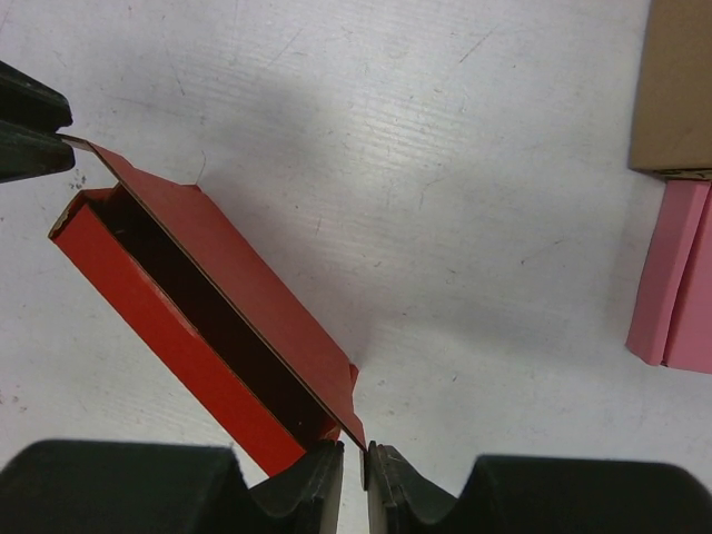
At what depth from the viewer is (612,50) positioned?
188mm

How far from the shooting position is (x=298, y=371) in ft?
0.498

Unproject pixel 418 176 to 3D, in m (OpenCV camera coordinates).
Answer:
(0.031, -0.043, 0.209)

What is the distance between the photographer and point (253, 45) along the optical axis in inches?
8.18

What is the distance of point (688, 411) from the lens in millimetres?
213

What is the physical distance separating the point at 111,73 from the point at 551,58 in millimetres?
212

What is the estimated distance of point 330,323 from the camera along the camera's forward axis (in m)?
0.229

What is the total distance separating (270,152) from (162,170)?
0.059m

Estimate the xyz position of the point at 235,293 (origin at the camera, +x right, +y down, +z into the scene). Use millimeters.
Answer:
(-42, 10, 155)

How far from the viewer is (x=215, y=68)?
21.2cm

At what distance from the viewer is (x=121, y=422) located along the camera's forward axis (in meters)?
0.259

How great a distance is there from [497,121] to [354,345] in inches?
5.10

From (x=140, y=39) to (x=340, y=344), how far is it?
0.183 meters

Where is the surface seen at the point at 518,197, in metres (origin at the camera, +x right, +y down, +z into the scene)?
(0.077, -0.032, 0.205)

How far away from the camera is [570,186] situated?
7.91 inches

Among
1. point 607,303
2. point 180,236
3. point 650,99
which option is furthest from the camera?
point 607,303

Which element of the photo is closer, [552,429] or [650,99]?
[650,99]

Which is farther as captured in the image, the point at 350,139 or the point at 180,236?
the point at 350,139

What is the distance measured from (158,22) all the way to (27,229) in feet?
0.445

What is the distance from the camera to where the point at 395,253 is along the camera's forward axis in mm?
217

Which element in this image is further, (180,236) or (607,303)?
(607,303)

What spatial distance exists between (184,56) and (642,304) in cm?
24.8

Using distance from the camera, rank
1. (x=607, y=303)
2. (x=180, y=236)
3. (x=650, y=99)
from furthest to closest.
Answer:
1. (x=607, y=303)
2. (x=650, y=99)
3. (x=180, y=236)
